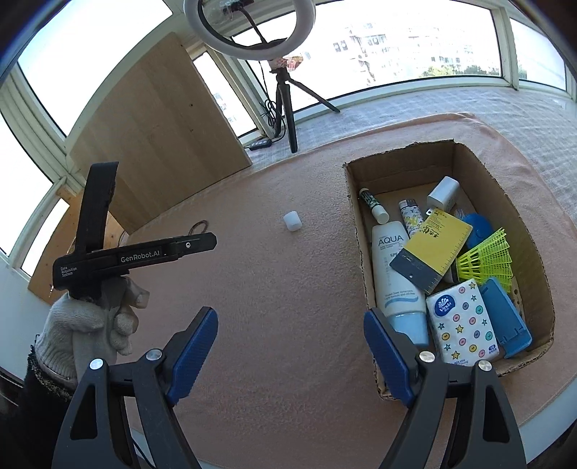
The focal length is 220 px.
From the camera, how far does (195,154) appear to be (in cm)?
47.3

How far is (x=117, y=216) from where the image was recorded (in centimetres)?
59.8

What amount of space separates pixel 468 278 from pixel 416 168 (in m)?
0.16

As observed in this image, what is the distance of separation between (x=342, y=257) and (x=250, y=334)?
0.15m

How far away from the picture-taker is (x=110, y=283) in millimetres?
129

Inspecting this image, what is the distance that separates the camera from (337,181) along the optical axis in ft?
1.11

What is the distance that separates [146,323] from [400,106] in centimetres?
73.4

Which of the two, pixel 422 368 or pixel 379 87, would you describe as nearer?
pixel 422 368

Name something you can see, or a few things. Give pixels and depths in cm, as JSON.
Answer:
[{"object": "cardboard box", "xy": [465, 155], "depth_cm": 19.2}]

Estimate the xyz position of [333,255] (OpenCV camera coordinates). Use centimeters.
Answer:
(5.3, 0.6, 26.9)

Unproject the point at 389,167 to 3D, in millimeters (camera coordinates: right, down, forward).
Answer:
(127, -106, 251)

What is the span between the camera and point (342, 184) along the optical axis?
32.9cm

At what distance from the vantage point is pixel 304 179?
0.38 m

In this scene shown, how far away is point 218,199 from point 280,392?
40.5 centimetres

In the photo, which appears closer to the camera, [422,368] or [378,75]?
[422,368]

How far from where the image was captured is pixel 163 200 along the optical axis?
56.1 centimetres

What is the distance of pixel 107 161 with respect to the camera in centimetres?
45.5

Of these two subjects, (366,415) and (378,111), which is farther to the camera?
(378,111)
